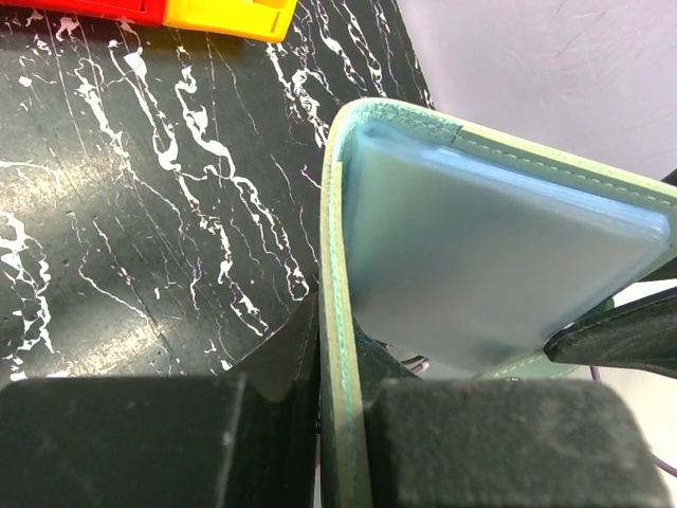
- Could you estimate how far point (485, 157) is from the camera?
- 9.1 cm
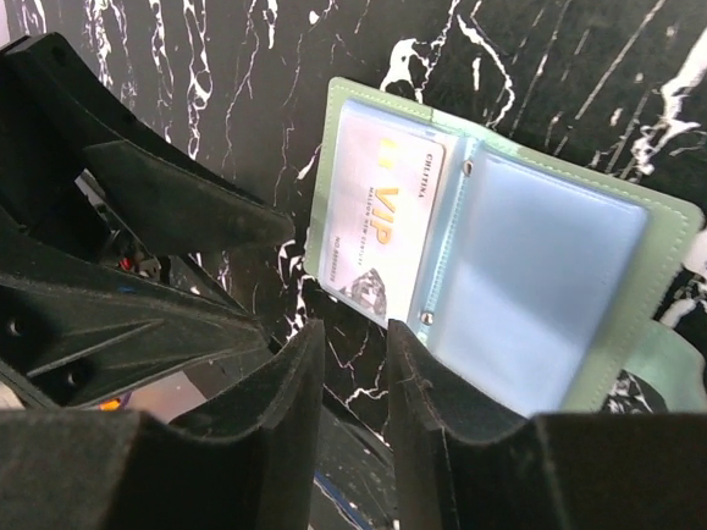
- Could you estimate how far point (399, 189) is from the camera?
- 20.1 cm
